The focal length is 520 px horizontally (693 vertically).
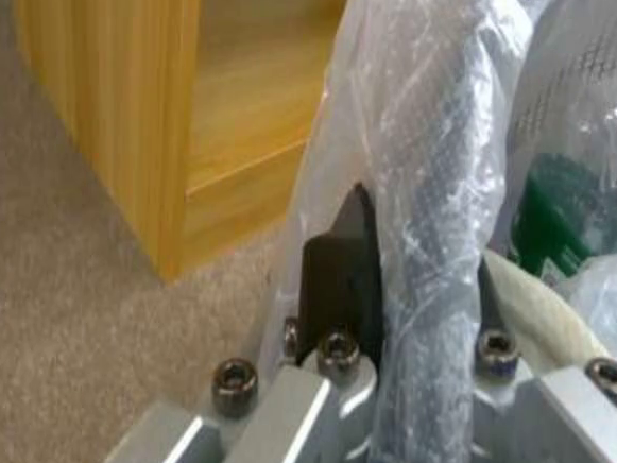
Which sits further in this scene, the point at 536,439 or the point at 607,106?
the point at 607,106

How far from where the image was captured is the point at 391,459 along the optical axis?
0.294 ft

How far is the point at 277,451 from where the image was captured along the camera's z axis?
0.251 feet

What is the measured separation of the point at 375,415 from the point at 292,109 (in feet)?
1.859

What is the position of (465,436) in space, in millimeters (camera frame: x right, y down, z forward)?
(27, 26, 87)

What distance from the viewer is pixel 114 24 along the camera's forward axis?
19.61 inches

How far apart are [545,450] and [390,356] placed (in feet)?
0.093

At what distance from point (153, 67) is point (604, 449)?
454mm

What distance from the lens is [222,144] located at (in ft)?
1.878

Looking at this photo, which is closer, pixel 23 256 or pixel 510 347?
pixel 510 347

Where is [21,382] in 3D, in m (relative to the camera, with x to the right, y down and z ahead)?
(-0.248, 0.099, 0.461)

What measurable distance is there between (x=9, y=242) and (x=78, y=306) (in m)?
0.098

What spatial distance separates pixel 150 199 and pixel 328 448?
1.580ft

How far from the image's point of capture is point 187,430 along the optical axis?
8.2 cm

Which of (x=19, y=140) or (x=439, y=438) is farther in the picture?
(x=19, y=140)

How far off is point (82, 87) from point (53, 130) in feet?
0.339

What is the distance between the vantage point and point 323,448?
3.31 inches

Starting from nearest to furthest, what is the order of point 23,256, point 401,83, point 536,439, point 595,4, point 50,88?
point 536,439 < point 401,83 < point 595,4 < point 23,256 < point 50,88

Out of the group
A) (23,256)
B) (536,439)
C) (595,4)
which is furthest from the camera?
(23,256)

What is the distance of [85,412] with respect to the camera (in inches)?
18.10

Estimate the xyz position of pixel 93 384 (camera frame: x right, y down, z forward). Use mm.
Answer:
(-192, 104, 476)

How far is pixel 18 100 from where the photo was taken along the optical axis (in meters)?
0.679

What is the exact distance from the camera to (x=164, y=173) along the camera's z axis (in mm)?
502
